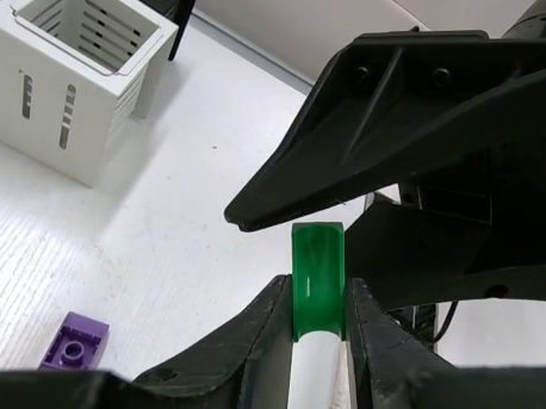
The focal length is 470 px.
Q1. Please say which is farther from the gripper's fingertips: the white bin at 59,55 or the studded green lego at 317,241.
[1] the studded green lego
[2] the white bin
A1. 2

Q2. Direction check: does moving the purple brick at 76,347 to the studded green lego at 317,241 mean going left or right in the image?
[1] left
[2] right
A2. 2

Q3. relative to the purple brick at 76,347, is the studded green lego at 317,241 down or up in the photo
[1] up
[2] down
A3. 1

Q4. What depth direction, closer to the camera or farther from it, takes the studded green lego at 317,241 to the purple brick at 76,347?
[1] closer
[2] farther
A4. 2

